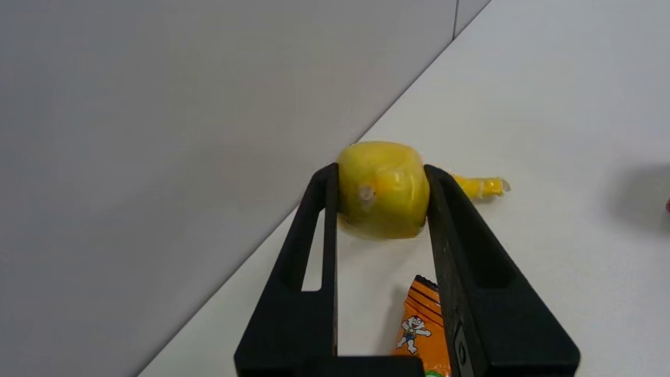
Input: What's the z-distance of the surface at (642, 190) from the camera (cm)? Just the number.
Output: 26.7
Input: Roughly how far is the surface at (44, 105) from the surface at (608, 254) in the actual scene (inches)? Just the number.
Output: 12.7
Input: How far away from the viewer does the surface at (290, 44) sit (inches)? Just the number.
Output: 8.3
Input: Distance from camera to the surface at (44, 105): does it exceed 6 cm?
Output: Yes
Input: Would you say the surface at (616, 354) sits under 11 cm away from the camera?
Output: No
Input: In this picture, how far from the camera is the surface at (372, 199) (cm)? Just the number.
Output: 9.7
